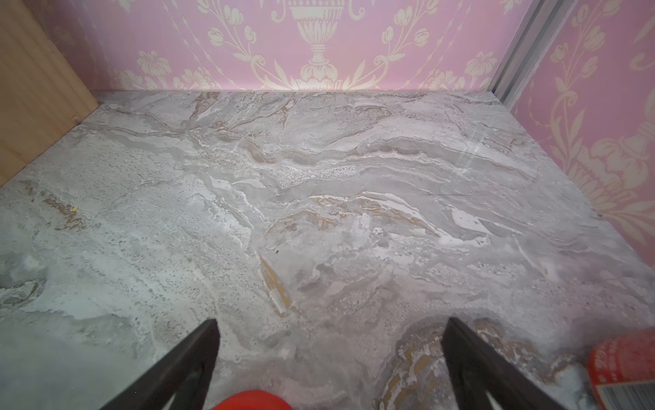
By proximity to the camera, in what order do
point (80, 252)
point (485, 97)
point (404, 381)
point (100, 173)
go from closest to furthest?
point (404, 381) < point (80, 252) < point (100, 173) < point (485, 97)

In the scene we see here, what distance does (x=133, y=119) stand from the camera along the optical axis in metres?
0.330

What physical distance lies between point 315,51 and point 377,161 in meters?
0.222

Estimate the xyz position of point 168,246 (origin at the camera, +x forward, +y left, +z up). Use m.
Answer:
(0.206, 0.143, -0.038)

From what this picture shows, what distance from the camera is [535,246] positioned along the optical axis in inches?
8.14

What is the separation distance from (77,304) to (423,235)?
286 millimetres

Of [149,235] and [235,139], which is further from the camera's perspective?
[235,139]

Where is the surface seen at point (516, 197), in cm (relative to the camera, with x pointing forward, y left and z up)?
(24.2, -19.9, 0.3)

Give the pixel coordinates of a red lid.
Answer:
(253, 399)

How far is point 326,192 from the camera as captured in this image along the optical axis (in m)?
0.246

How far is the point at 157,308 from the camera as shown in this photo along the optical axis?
173mm

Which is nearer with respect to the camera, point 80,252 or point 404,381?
point 404,381

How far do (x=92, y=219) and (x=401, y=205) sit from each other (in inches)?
12.01

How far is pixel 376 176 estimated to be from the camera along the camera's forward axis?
0.261m

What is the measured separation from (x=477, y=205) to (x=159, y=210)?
1.058 ft

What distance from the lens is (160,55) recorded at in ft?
1.230

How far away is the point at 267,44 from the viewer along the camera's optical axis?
1.199 feet

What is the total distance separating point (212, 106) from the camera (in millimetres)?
352
